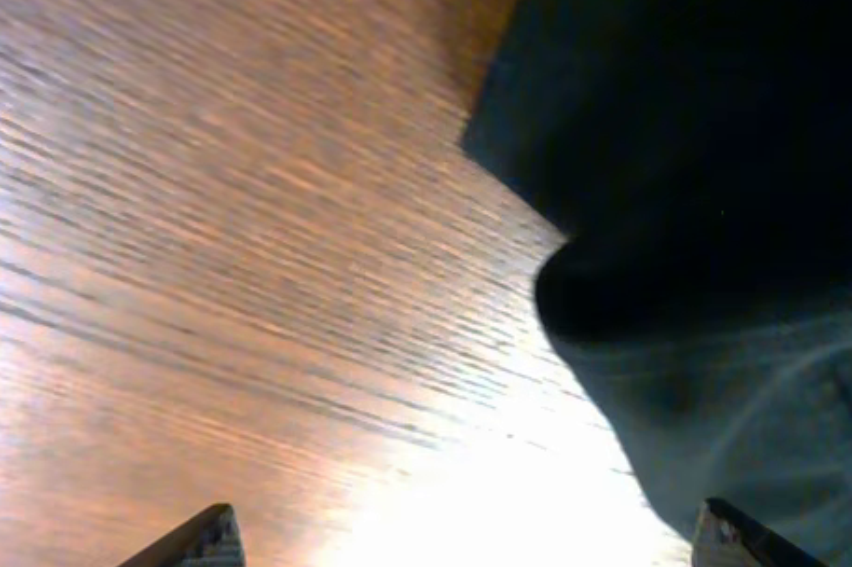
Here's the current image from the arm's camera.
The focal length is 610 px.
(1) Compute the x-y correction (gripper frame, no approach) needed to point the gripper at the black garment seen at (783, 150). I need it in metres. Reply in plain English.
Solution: In the end effector's frame, pointing the fingers straight at the black garment seen at (783, 150) calls for a shift of 0.049 m to the right and 0.055 m up.
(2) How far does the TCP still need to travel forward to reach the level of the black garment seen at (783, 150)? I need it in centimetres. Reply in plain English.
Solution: The gripper's remaining advance to be level with the black garment seen at (783, 150) is 2.6 cm.
